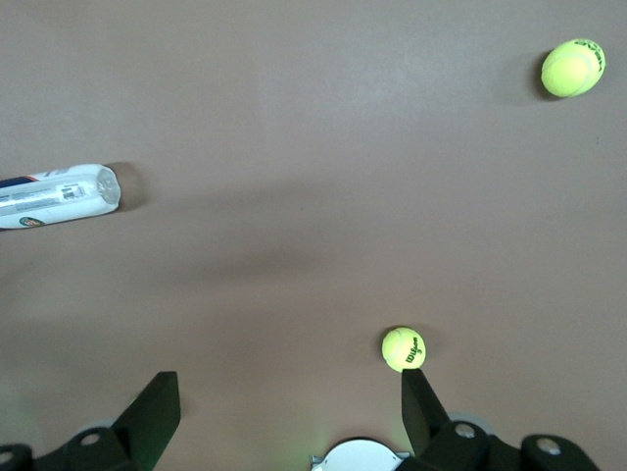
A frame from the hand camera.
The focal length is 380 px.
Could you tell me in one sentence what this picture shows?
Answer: A view from above of a plain brownish-grey surface with two yellow-green tennis balls, a mostly white cylindrical container at the left edge, and black gripper fingers at the bottom.
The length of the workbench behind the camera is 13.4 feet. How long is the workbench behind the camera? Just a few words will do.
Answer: 13.4 feet
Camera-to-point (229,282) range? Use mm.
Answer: 617 millimeters.
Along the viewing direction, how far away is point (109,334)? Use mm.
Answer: Depth: 658 millimeters.
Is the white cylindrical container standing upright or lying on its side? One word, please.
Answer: Lying
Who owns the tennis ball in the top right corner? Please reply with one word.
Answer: Unknown
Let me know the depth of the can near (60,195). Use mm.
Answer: It's 519 millimeters away.
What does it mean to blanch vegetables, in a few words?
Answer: Boil briefly, then chill in ice water
